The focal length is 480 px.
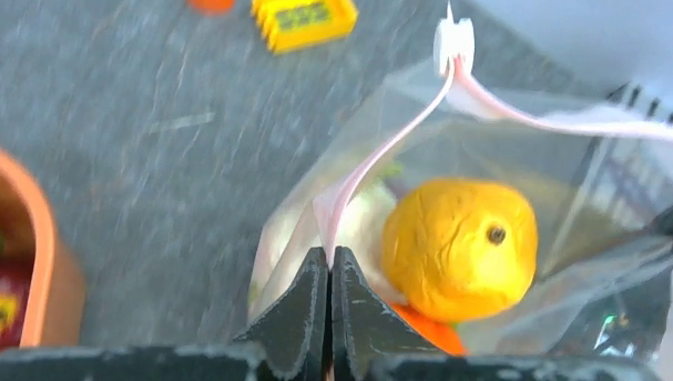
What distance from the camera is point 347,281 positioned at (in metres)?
0.109

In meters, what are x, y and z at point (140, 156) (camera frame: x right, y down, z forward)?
(-0.189, -0.033, 0.461)

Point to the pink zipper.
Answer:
[398, 138]

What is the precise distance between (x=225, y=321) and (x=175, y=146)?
0.177m

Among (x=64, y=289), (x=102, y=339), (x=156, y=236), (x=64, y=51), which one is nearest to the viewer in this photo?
(x=64, y=289)

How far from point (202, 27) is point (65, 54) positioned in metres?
0.139

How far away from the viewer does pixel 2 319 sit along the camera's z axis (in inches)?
11.94

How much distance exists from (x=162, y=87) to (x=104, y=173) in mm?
107

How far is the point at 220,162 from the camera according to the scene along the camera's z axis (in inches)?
18.77

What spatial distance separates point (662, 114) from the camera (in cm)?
63.5

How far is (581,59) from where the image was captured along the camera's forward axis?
2.120ft

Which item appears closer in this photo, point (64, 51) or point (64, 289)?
point (64, 289)

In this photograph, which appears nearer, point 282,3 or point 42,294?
point 42,294

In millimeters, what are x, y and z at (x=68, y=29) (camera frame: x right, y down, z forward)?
(-275, -164, 488)

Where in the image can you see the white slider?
(454, 39)

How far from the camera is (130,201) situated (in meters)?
0.445

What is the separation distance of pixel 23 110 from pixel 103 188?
0.109 metres

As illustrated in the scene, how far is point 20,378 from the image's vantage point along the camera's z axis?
3.2cm

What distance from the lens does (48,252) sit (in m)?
0.261
